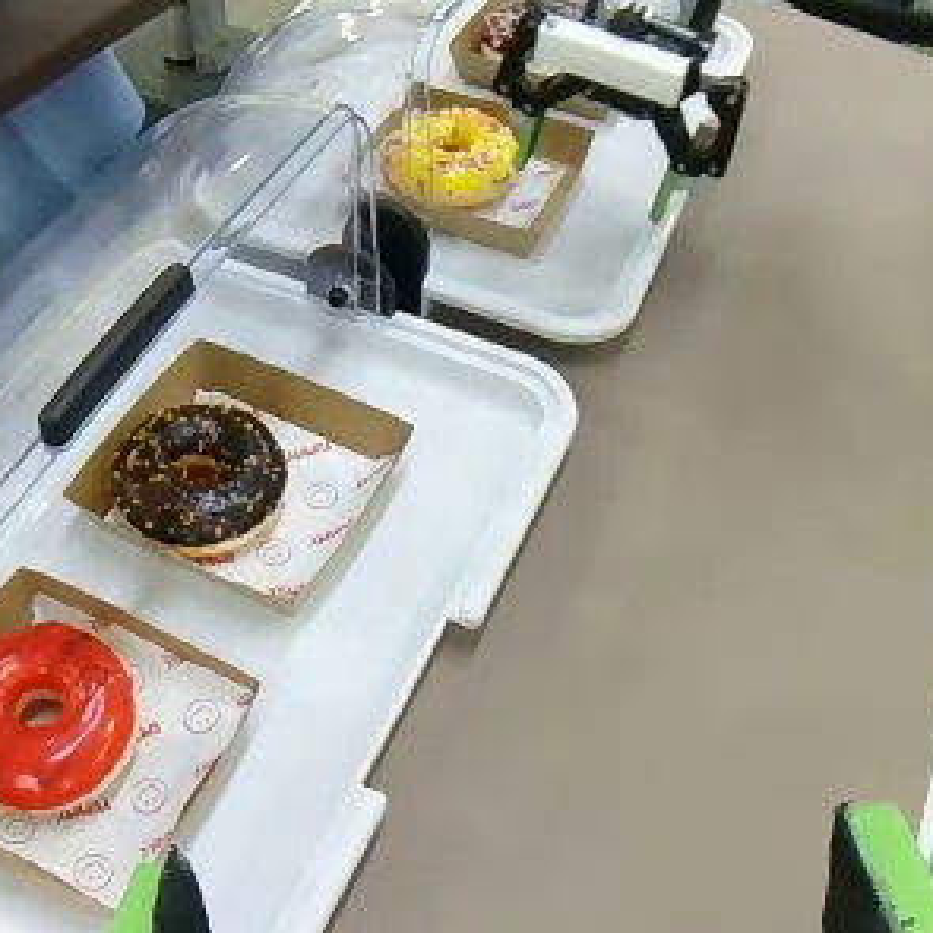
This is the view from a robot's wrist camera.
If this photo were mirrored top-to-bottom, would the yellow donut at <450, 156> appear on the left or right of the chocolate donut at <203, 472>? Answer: Right.
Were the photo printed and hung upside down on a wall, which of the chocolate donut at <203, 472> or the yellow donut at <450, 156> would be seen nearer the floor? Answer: The yellow donut.
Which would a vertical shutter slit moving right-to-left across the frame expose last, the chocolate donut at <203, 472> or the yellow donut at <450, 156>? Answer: The chocolate donut.
